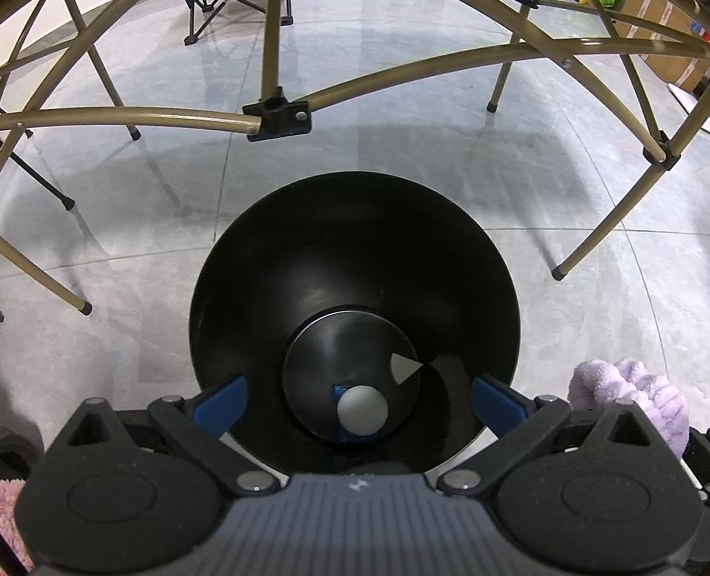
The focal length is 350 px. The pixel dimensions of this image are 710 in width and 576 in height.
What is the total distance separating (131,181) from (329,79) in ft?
1.60

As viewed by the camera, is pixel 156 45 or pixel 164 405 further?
pixel 156 45

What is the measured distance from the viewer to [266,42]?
233 mm

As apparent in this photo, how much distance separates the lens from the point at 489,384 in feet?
0.38

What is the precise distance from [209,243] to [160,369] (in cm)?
21.4

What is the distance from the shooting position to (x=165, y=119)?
196mm

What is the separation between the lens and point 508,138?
648 millimetres

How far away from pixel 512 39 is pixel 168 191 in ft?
2.33

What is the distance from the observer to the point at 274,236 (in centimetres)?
27.2

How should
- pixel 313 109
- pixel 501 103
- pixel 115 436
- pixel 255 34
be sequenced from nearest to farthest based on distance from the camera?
pixel 115 436 < pixel 313 109 < pixel 501 103 < pixel 255 34

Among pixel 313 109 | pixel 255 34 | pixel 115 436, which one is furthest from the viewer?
pixel 255 34

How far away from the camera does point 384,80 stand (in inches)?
8.28

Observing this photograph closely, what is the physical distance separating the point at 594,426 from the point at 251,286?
0.27 meters

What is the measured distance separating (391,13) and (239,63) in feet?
1.74

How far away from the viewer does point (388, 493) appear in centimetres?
5.5

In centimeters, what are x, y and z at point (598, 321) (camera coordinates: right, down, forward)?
(41.4, 5.5, 49.5)

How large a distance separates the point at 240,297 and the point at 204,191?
39.2 cm

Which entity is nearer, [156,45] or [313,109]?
[313,109]

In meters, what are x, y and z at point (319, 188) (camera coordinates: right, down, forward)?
(-0.027, -0.074, 0.255)

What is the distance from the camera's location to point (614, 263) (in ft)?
1.77

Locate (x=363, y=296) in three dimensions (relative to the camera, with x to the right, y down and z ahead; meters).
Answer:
(0.011, 0.011, 0.444)

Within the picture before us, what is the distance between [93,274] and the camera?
50.9 centimetres

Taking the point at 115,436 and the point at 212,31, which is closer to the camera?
the point at 115,436
